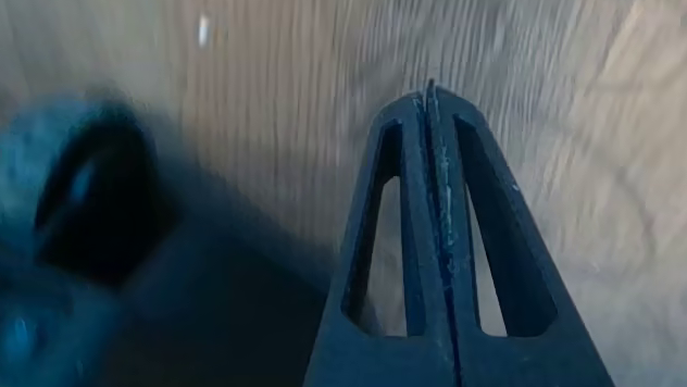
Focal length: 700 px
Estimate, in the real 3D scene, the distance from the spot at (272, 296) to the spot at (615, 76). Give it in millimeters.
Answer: 280 mm
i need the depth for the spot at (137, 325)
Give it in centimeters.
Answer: 39.3 cm
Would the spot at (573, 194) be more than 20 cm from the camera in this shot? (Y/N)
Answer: Y
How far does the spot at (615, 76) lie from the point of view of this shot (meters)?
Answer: 0.388 m
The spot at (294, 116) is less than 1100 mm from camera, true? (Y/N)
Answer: Y
